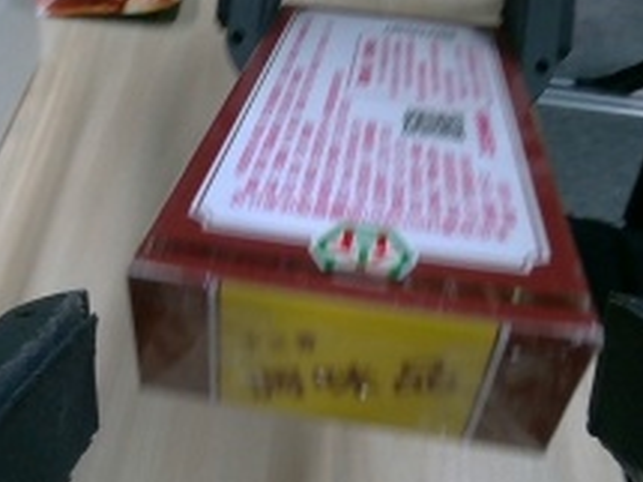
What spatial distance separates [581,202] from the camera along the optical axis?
1.21m

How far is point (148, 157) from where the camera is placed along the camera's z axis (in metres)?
0.26

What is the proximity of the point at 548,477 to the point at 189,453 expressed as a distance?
10.6cm

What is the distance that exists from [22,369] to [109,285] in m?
0.15

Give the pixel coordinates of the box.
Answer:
(372, 184)

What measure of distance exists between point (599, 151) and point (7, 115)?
1254 millimetres

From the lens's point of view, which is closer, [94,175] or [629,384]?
[629,384]

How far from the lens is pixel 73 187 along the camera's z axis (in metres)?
0.24

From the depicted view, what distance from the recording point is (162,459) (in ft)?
0.59

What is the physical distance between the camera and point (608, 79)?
1.43 m

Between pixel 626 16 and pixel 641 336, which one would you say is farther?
pixel 626 16

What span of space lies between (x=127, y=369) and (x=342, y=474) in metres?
0.07

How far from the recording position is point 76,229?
0.23m

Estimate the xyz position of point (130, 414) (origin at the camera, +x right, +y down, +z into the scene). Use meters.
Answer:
(-0.057, 0.052, 0.188)

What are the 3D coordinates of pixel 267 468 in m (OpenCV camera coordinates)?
(-0.016, 0.066, 0.183)

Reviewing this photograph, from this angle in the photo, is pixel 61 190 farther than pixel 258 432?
Yes

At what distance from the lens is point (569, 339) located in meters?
0.10

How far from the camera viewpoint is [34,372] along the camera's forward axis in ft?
0.24
